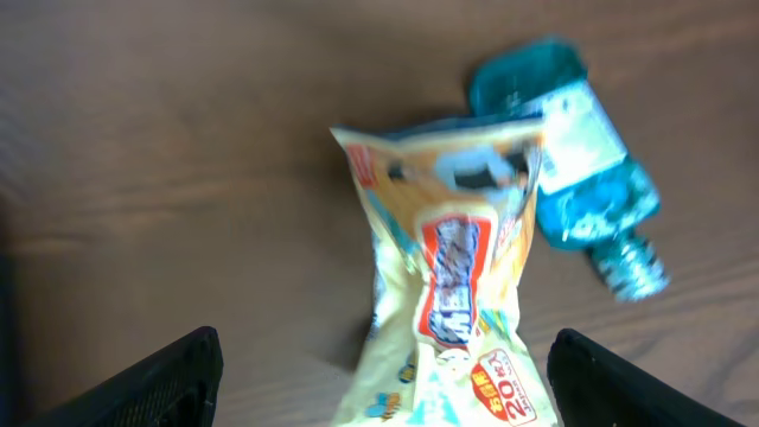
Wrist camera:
Along the tool axis, the printed snack bag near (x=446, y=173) sits beyond the tool tip by fourteen centimetres.
Relative to the end effector, the printed snack bag falls on the right.
